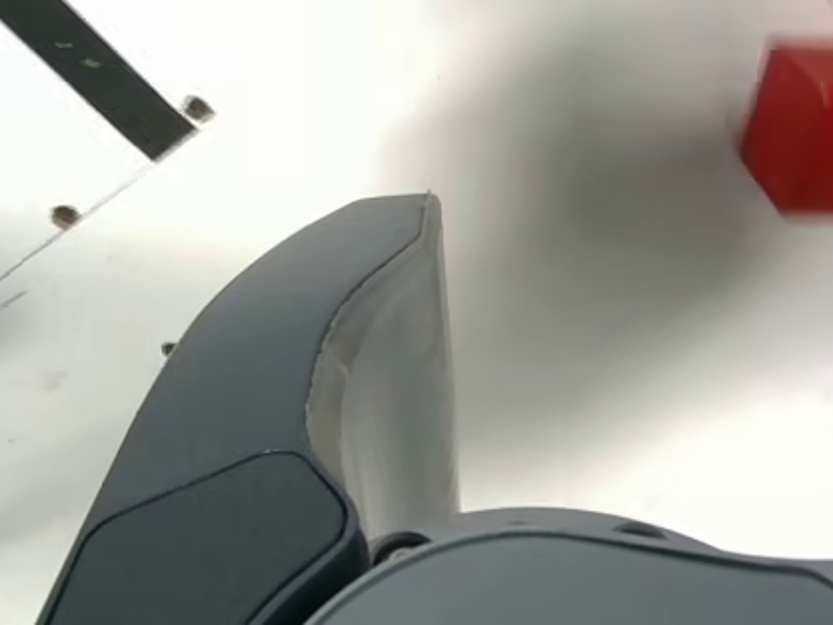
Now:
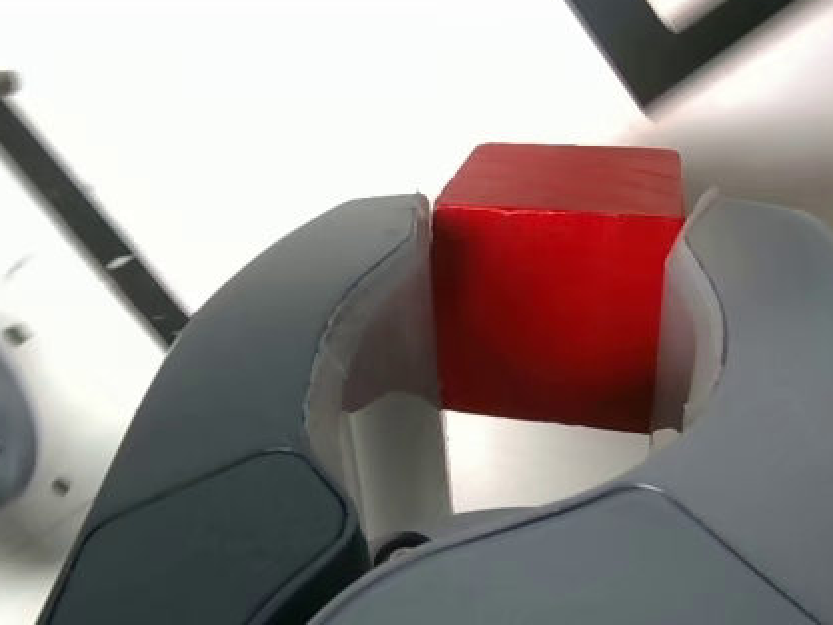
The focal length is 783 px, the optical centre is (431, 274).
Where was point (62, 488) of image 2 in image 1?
out of view
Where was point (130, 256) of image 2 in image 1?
out of view
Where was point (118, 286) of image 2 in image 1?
out of view
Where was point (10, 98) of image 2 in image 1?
out of view
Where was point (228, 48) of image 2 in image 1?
out of view
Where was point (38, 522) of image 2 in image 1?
out of view
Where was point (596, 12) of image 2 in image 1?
out of view
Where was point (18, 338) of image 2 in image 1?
out of view
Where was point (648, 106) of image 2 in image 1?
out of view
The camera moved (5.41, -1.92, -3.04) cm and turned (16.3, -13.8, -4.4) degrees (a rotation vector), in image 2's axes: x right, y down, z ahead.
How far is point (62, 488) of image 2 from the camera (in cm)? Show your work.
In image 1: out of view, so can't triangulate
Estimated depth ~ 33.1 cm
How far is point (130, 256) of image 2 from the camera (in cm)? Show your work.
In image 1: out of view, so can't triangulate
Estimated depth ~ 28.4 cm
